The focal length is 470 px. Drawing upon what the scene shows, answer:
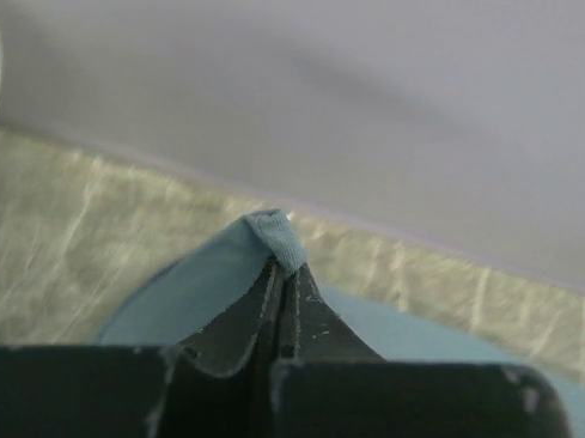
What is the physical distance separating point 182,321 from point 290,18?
147mm

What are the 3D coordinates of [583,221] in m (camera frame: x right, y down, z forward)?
(0.172, 0.002, 0.270)

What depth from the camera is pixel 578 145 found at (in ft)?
0.625

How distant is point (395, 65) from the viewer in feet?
0.509

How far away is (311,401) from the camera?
0.105 ft

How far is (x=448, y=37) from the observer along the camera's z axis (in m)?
0.140

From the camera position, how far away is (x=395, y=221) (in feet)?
0.975

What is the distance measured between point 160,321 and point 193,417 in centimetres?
18.5

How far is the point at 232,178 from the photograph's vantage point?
0.253 metres

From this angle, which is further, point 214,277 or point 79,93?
point 214,277

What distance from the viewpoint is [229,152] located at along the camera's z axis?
0.226m

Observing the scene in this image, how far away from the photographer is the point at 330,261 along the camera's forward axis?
0.282 meters

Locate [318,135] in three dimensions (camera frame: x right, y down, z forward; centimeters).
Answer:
(1.2, -3.6, 20.5)

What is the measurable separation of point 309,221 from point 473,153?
107 mm

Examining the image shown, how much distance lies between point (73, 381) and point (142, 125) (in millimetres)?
189

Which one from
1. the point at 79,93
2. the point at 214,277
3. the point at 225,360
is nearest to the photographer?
the point at 225,360

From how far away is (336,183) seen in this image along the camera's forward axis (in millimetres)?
249

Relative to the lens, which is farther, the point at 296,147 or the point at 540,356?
the point at 540,356

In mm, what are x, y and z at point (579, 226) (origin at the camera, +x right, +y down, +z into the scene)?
(174, 5, 276)

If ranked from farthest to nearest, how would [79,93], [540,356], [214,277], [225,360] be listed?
[540,356] > [214,277] > [79,93] > [225,360]

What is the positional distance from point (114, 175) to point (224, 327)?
0.159m

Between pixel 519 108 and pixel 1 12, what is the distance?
180mm
